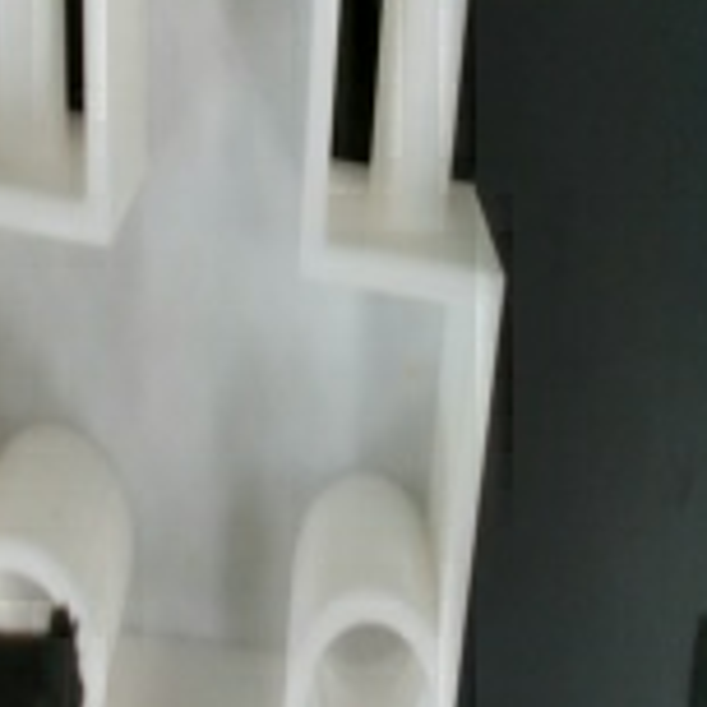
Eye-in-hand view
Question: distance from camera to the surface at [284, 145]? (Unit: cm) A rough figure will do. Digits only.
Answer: 14

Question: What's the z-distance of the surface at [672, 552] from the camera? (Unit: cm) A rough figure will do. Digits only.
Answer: 17

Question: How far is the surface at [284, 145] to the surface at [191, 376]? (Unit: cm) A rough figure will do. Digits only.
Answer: 4

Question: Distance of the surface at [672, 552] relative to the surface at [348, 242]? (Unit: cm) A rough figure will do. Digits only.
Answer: 10

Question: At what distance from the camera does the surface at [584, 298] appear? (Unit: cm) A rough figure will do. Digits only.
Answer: 16

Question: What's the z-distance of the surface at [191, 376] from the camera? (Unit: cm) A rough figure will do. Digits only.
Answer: 15

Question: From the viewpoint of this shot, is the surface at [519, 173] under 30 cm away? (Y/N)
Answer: Y

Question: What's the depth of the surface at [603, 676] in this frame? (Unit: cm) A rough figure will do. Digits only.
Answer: 18

